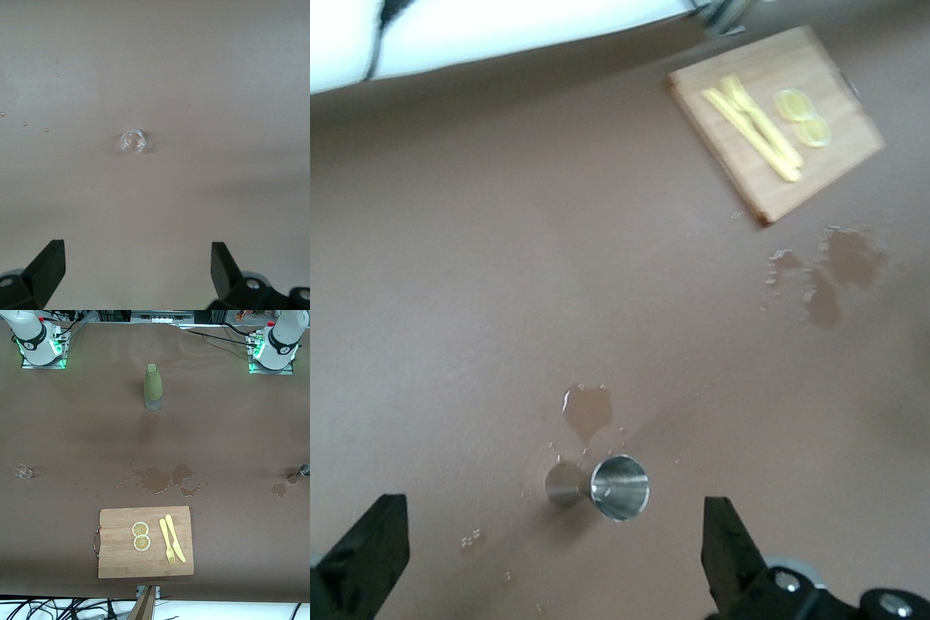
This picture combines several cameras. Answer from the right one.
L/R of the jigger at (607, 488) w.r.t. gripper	Right
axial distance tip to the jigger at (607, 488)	8 in
